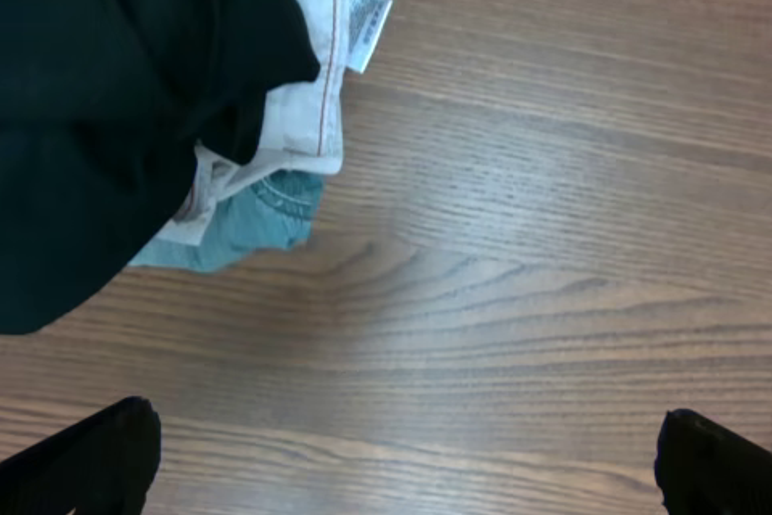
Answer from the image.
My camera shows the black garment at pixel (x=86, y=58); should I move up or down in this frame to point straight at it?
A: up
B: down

A

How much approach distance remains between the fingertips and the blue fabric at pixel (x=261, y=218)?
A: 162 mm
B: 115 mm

A

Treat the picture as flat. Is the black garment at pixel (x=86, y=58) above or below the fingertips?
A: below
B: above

B

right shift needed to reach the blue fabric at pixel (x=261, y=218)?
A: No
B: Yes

A

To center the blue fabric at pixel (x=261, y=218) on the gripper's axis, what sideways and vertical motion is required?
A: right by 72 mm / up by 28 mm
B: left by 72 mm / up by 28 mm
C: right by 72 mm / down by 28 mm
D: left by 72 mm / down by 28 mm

D

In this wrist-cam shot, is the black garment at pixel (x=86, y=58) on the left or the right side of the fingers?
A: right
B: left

B

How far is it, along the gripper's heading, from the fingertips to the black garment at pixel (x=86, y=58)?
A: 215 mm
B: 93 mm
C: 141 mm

B

